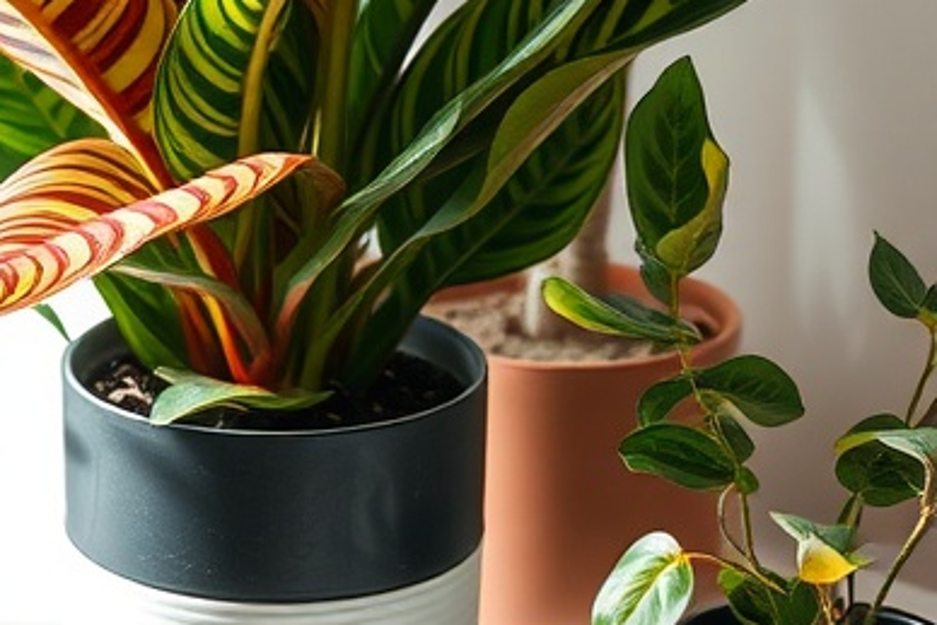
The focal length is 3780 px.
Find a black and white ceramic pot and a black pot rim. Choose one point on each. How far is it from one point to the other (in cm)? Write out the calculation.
Black and white ceramic pot: pixel (271, 609), depth: about 134.6 cm
Black pot rim: pixel (276, 493), depth: about 133.8 cm
Difference across the image: about 4.3 cm
Depth difference = 134.6 - 133.8 = 0.8 cm
Distance = sqrt(difference across the image^2 + depth difference^2) = sqrt(4.3^2 + 0.8^2) = 4.4 cm
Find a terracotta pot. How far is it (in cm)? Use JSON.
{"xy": [573, 476], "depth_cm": 154.5}
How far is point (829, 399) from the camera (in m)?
1.743
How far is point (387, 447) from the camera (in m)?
1.350
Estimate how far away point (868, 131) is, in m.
1.713
